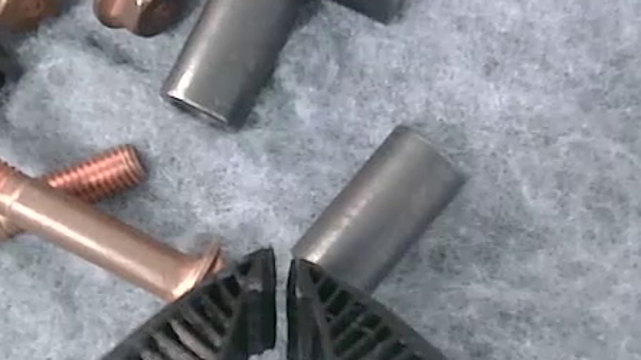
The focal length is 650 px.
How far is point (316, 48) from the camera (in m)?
0.148
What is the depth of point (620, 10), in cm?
14.0
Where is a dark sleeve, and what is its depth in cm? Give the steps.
Location: (379, 208)
Opposite edges: (346, 186), (413, 243)
Size in the image = √((413 - 346)² + (243 - 186)²) = 88 px
Real size ≈ 1.8 cm
Depth = focal length × real size / size in the image = 650 × 1.8 / 88 = 13.3 cm
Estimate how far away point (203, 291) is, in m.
0.113
